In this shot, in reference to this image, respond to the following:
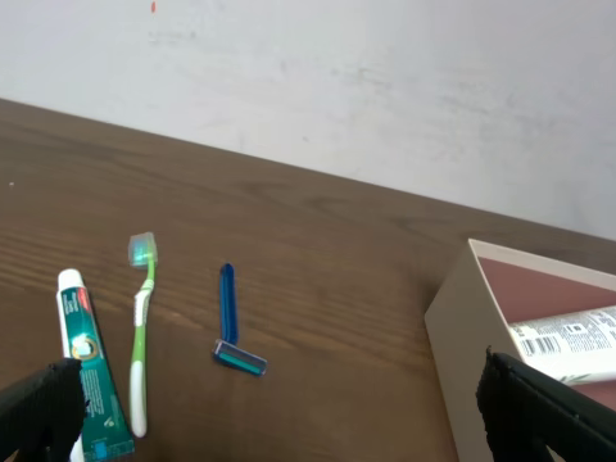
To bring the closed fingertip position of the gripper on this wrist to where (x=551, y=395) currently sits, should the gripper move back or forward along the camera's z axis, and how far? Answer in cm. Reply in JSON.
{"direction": "back", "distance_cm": 1.9}

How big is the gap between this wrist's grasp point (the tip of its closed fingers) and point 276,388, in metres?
0.21

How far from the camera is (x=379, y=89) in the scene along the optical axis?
0.56 metres

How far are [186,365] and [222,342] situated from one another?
0.03 metres

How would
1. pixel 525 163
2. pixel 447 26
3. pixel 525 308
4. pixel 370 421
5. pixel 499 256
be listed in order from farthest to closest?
1. pixel 525 163
2. pixel 447 26
3. pixel 525 308
4. pixel 499 256
5. pixel 370 421

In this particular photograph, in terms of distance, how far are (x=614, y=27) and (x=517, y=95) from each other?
0.12 metres

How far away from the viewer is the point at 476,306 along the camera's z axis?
0.983 ft

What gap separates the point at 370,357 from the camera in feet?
1.12

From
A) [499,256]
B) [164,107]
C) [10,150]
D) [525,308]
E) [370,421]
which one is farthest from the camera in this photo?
[164,107]

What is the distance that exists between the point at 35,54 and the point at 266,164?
34.8 centimetres

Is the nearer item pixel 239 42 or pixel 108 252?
pixel 108 252

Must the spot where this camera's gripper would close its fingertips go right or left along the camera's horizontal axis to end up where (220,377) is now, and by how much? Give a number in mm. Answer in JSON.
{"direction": "left", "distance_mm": 53}

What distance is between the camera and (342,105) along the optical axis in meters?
0.57

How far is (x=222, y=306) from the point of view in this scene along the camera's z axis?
0.33 m

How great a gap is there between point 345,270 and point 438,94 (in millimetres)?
290

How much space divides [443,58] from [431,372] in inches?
15.50

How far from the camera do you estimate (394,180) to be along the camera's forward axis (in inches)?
24.94

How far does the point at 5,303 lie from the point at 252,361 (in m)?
0.18

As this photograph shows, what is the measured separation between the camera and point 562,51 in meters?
0.54

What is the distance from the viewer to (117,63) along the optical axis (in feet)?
1.78

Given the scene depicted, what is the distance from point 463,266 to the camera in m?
0.34

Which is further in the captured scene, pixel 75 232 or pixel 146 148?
pixel 146 148

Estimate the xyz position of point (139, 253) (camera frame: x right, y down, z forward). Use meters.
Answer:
(-0.147, 0.020, 0.352)

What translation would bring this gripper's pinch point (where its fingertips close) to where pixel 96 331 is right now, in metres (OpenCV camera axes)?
(-0.133, 0.034, 0.174)

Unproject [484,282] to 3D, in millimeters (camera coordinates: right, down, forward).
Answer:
(122, 36, 300)

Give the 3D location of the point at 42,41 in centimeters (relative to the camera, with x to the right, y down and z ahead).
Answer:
(-35.5, -25.4, 52.7)

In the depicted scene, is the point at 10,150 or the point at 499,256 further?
the point at 10,150
